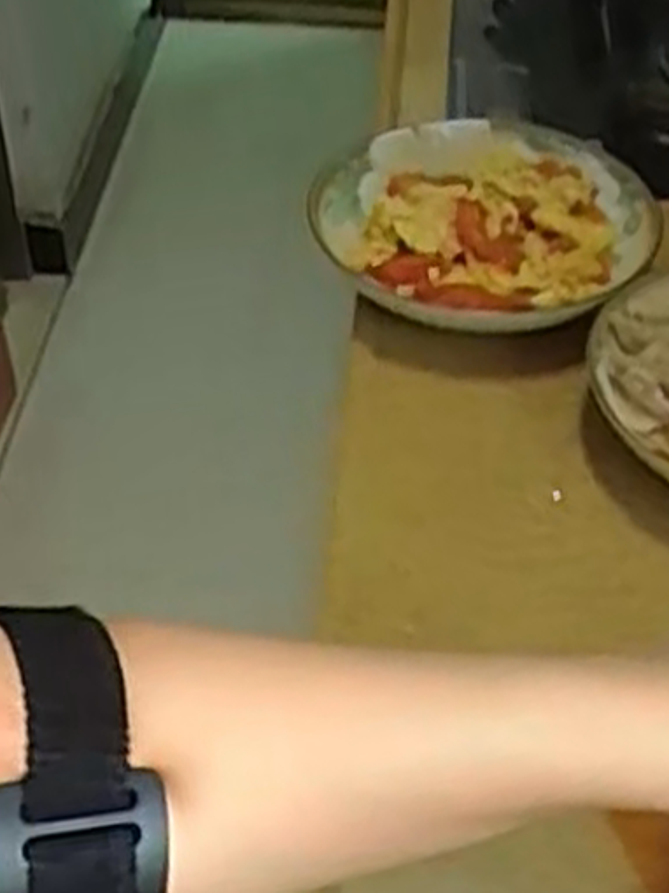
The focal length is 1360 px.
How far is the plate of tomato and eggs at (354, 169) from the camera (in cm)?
79.5
